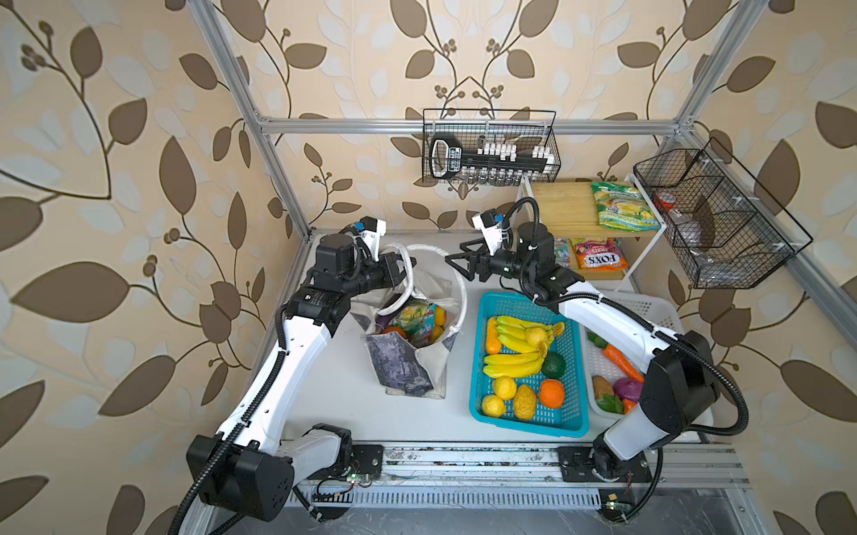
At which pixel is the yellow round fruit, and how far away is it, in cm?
(492, 406), 78.9 cm
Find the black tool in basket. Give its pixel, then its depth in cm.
(447, 158), 85.3 cm
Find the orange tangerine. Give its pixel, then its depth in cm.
(552, 393), 79.8 cm
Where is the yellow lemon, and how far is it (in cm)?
(505, 387), 81.9 cm
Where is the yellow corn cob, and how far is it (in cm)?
(525, 400), 80.2 cm
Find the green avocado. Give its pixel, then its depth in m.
(554, 365), 0.842 m
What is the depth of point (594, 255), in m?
0.918
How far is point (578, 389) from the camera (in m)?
0.771
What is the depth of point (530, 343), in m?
0.881
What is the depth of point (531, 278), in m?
0.639
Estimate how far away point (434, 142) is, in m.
0.816
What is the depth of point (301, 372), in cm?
46.7
